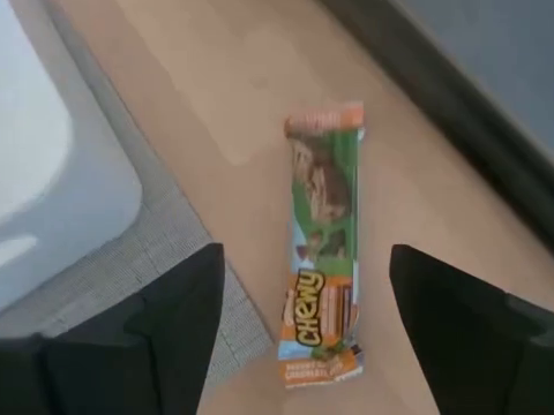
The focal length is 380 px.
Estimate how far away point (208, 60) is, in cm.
21.8
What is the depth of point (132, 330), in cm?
6.1
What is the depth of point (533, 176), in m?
0.178
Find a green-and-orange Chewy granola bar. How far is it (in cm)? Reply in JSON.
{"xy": [323, 271], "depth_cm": 18.3}
